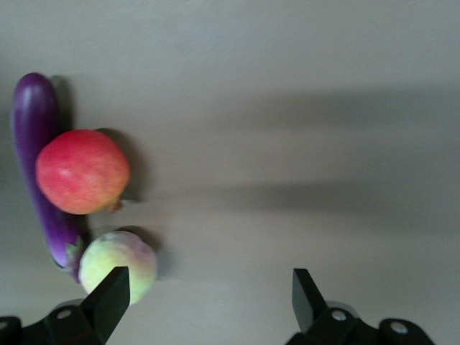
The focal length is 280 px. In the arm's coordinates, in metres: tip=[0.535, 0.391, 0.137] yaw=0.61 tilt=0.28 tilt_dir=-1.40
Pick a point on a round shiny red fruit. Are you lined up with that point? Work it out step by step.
Round shiny red fruit: pixel (83, 171)
Spot straight below the gripper: (235, 183)
Offset right in the image ≈ -0.125 m
Offset up in the image ≈ 0.034 m
Image right, in the arm's axes = (cos(yaw), sin(yaw)) = (cos(0.61), sin(0.61)) = (0.820, 0.573)
Image up, in the arm's axes = (-sin(yaw), cos(yaw)) = (-0.573, 0.820)
Move = offset right * image right + offset up * image up = -0.125 * (0.820, 0.573) + 0.034 * (-0.573, 0.820) = (-0.122, -0.044) m
New position = tip + move = (0.535, 0.391) + (-0.122, -0.044) = (0.413, 0.347) m
Length of the move = sqrt((-0.122)^2 + (-0.044)^2) = 0.130 m
Lined up (within 0.02 m)? 0.130 >= 0.02, so no
